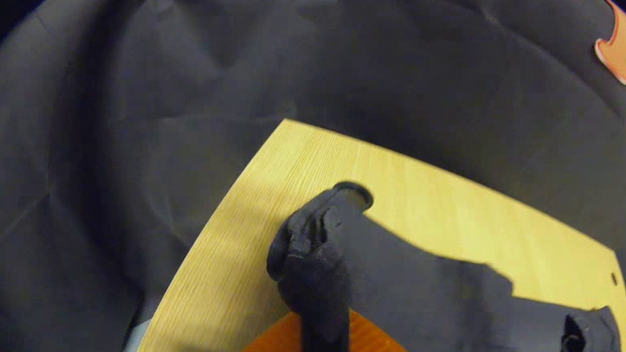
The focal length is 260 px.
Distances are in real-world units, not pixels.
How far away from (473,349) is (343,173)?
0.291 metres

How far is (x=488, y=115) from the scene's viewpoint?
1.148 ft

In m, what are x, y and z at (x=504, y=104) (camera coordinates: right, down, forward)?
(0.309, -0.147, 0.325)

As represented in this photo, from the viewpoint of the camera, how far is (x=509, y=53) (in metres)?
0.264

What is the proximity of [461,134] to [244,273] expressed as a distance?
0.417 meters

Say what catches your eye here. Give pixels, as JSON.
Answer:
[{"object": "dark jeans", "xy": [446, 299]}, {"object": "wooden table", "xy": [455, 210]}]

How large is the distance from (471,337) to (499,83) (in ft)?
1.311

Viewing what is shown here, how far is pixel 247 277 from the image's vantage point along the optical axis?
0.214m

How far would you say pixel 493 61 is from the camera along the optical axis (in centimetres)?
28.7

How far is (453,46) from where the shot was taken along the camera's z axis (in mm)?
303

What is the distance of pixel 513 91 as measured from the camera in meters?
0.301

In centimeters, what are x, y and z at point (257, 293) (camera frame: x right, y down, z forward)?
(-5.1, 11.8, 20.4)

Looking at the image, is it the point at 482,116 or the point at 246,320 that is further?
the point at 482,116

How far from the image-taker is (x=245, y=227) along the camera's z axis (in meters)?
0.255

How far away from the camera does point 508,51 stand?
26.2 centimetres

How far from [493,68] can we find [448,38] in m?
0.088

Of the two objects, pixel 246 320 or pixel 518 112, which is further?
pixel 518 112
